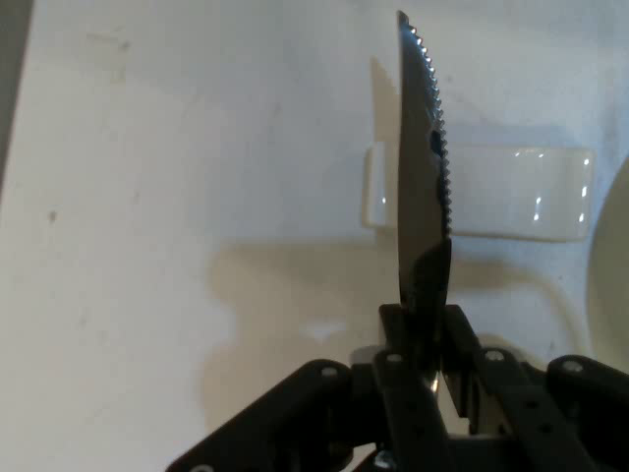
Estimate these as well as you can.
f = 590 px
**The knife at (423, 168) and pixel (191, 395): which is further from the camera? Reply in plain English.**
Of the knife at (423, 168) and pixel (191, 395), the one with the larger depth is pixel (191, 395).

**Distance of pixel (336, 321) from the lens? Use inches. Reply in plain English.**
Pixel (336, 321) sits 9.2 inches from the camera.

**I need the actual distance from the knife at (423, 168) to pixel (608, 324), not the on-screen one. Use inches. Reply in plain English.**
distance from the knife at (423, 168) to pixel (608, 324) is roughly 4.2 inches

